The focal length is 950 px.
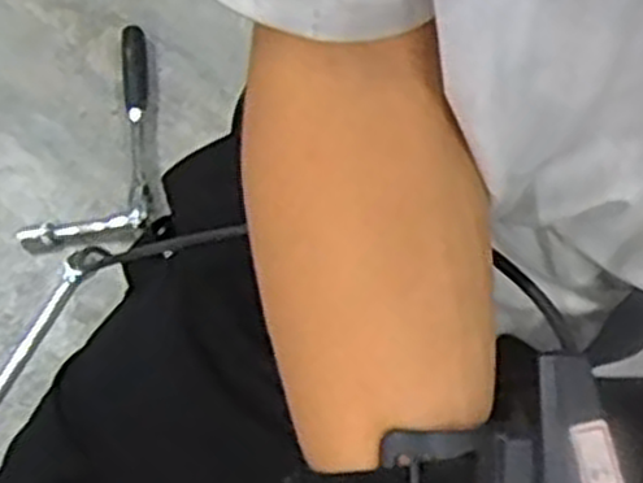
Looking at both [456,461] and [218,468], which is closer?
[456,461]

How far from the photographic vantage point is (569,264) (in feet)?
1.257

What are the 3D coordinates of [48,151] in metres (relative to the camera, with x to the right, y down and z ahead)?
(-0.232, -0.077, 0.813)

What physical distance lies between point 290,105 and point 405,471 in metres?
0.110

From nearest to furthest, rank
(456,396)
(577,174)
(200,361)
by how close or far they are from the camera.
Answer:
(456,396) < (577,174) < (200,361)

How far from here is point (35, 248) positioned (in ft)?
2.567

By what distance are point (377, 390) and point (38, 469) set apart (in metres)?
0.246

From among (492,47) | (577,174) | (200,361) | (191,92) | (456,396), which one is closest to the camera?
(492,47)

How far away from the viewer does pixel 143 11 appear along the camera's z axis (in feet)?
2.811

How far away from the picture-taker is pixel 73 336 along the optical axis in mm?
759

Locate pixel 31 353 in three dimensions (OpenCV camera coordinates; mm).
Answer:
(-228, 89, 753)

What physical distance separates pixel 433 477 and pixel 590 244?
5.42 inches

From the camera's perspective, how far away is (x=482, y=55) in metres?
0.253

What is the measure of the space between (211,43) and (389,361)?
0.617 metres

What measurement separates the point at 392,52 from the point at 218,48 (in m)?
0.582

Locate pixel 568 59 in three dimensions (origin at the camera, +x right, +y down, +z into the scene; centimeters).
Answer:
(7.0, -5.2, 26.6)

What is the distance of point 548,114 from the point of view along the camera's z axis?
292 mm

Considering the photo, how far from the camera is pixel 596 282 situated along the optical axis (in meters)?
0.385

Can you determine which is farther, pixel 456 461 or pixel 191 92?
pixel 191 92

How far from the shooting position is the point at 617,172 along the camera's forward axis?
1.081ft

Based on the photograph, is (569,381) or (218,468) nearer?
(569,381)

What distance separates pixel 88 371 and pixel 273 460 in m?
0.104

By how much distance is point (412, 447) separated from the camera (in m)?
0.272
